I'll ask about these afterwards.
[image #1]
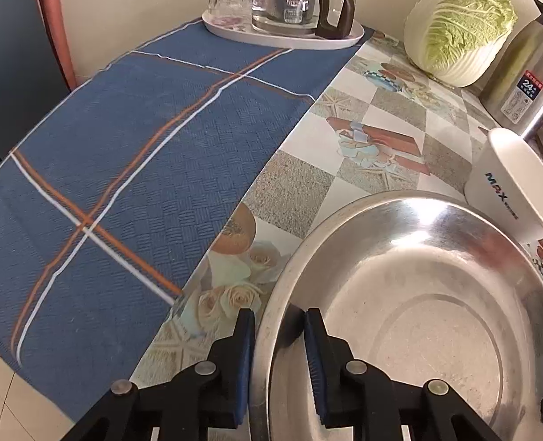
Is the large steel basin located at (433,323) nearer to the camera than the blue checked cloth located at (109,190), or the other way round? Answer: large steel basin
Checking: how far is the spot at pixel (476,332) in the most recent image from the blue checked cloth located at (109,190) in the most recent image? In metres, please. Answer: 0.285
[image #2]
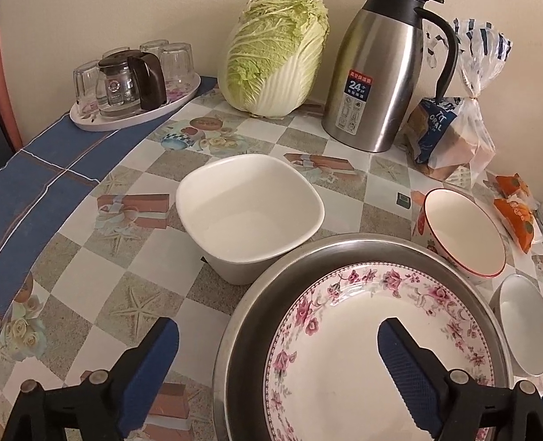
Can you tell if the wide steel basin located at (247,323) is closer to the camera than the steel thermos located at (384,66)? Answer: Yes
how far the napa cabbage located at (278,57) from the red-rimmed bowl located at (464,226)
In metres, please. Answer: 0.321
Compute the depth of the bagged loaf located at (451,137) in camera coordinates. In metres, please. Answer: 0.313
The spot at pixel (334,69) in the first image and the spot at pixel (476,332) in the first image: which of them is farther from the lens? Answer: spot at pixel (334,69) in the first image
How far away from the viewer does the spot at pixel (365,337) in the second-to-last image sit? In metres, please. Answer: 0.131
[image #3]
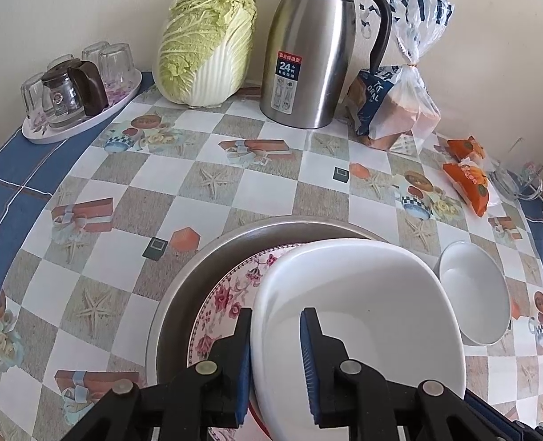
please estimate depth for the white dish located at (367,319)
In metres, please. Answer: 0.156
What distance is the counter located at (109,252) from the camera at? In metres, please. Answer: 0.248
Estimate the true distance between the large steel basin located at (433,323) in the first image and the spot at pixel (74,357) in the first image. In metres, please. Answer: 0.224
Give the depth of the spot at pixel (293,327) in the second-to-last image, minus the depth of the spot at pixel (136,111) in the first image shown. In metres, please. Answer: -0.070
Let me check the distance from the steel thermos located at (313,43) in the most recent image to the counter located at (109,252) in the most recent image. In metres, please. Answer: 0.359
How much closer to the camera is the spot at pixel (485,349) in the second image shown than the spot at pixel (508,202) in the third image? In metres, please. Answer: 0.252
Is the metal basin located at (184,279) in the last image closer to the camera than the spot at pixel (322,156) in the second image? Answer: Yes
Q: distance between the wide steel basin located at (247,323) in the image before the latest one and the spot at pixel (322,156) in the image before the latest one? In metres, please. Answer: 0.283
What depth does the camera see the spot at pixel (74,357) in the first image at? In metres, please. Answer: 0.119
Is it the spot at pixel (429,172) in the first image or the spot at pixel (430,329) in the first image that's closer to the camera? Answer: spot at pixel (430,329) in the first image
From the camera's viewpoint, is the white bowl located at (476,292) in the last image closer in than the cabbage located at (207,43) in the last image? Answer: Yes
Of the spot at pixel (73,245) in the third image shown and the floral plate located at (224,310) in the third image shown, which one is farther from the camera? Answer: spot at pixel (73,245) in the third image shown
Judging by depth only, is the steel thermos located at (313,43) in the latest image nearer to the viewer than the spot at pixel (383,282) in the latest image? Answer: No
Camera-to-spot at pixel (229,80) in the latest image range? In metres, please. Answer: 0.368
